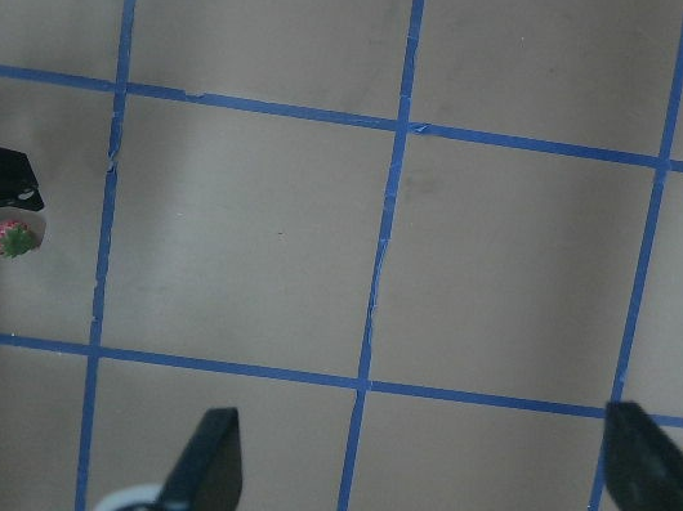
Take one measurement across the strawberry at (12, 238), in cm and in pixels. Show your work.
Real span ≈ 3.1 cm
Endpoints: (5, 220), (19, 253)
Apparent span = √((19 - 5)² + (253 - 220)²) = 36 px
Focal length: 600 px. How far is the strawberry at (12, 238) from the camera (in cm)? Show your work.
Depth = focal length · real span / apparent span = 600 · 3.1 / 36 = 51.7 cm
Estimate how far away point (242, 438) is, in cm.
55.7
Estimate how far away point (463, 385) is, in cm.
55.7
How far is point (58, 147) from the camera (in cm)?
51.8
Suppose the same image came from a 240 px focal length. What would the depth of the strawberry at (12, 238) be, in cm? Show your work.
Depth = focal length · real span / apparent span = 240 · 3.1 / 36 = 20.7 cm
